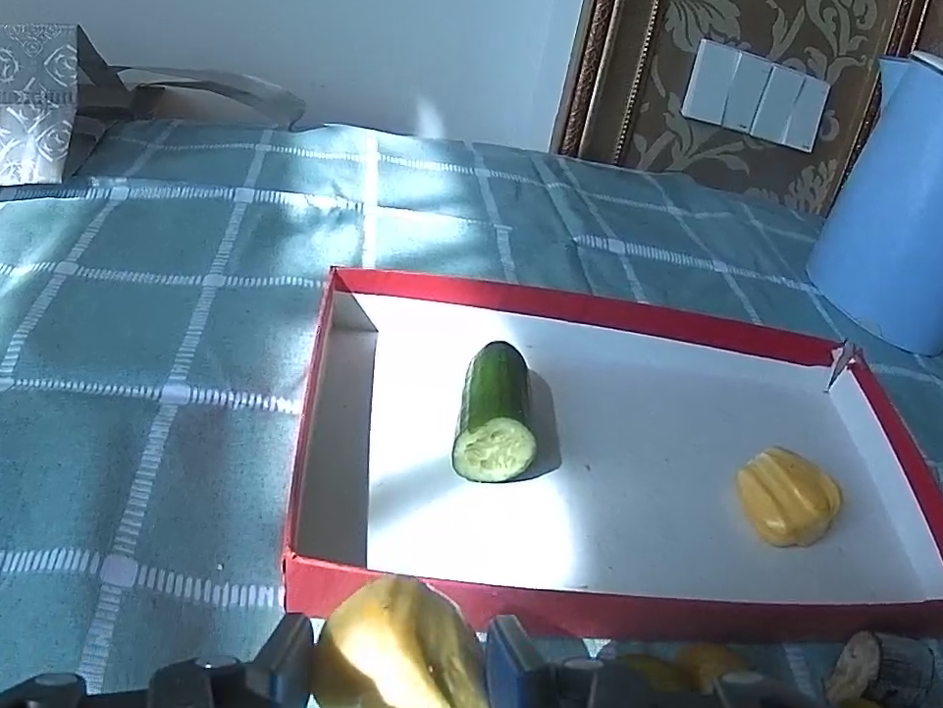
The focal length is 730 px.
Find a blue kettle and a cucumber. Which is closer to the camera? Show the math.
Blue kettle: pixel (915, 230), depth ≈ 45.0 cm
Cucumber: pixel (495, 443), depth ≈ 29.4 cm
Depths: 29.4 < 45.0
Answer: cucumber
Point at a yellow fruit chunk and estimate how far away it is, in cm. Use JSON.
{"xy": [789, 500], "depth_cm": 30.0}
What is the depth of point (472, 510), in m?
0.297
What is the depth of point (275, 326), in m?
0.371
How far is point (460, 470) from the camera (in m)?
0.298
